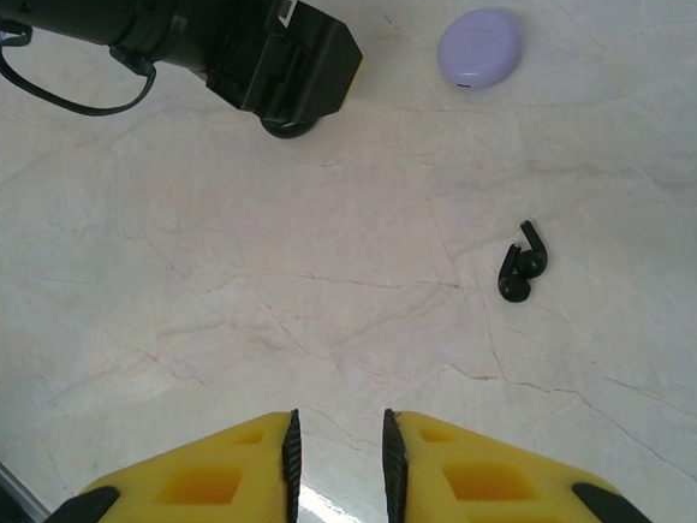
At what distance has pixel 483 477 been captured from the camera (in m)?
0.070

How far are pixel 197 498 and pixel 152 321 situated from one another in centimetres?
33.0

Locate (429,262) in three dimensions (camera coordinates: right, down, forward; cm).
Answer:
(4.9, 0.1, 29.1)

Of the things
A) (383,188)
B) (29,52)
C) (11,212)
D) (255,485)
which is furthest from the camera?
(29,52)

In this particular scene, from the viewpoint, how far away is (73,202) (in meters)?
0.442

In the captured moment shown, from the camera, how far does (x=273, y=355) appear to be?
12.64 inches

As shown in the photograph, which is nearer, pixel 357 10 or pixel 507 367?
pixel 507 367

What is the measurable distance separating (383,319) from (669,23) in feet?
0.759

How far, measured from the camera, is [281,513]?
7.4 centimetres

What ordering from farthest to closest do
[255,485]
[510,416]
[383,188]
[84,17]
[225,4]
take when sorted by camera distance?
1. [383,188]
2. [510,416]
3. [225,4]
4. [84,17]
5. [255,485]

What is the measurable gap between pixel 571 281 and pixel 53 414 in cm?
41.6

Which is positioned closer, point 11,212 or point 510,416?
point 510,416

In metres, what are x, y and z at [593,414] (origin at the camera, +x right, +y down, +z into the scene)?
(0.123, 0.077, 0.241)

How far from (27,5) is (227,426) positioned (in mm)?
263

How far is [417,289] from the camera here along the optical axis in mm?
291

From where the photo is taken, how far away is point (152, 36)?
21.6cm

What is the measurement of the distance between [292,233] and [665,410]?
23.7 centimetres

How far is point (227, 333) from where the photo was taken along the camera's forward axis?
0.340 metres

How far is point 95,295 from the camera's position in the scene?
405 millimetres

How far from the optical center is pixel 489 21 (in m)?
0.290

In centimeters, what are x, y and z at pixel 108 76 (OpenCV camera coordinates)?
(-24.1, -18.6, 46.1)

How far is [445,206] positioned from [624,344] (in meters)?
0.122

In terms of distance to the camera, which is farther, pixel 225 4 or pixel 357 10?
pixel 357 10
